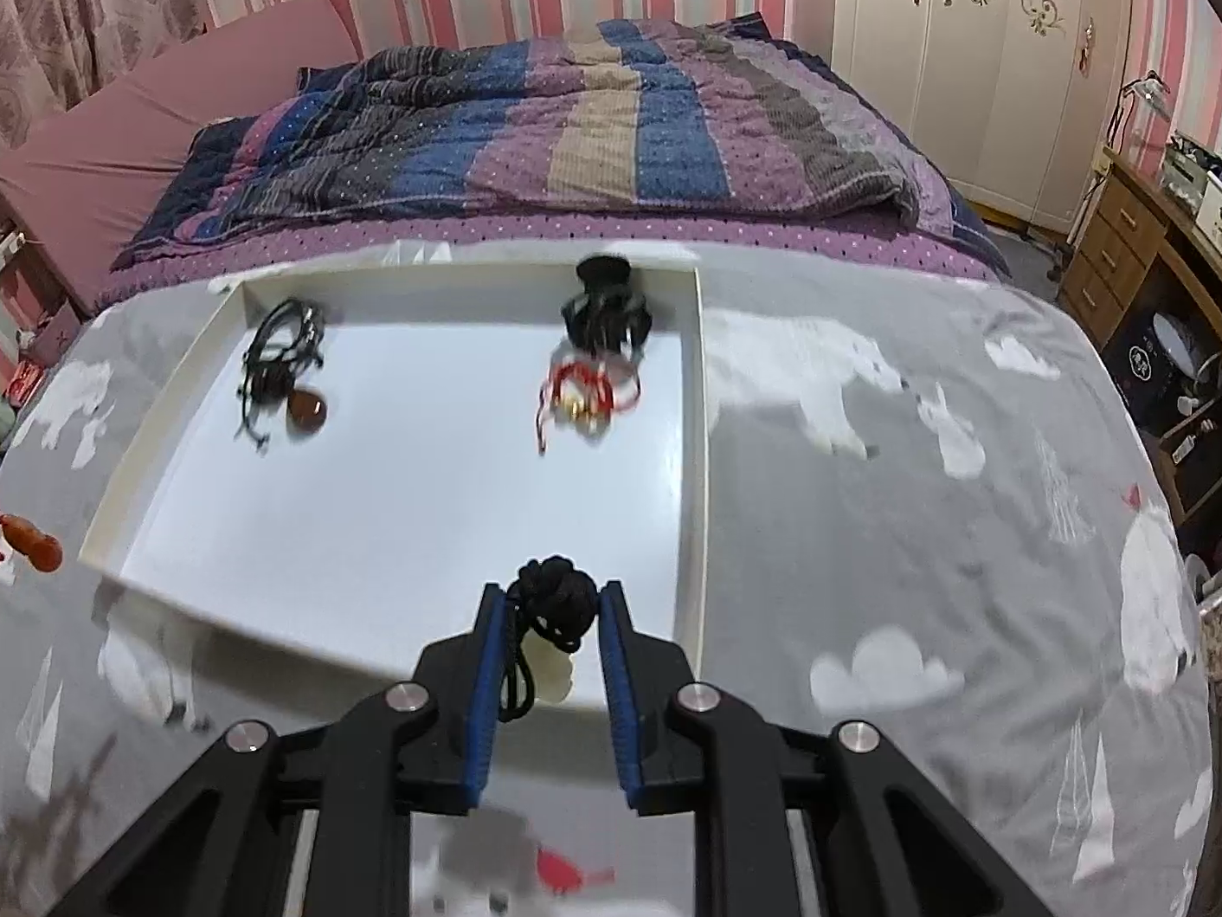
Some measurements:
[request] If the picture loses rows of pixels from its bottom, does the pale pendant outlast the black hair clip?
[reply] No
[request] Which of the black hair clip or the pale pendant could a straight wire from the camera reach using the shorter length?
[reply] The pale pendant
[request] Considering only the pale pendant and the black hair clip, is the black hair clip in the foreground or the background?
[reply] The background
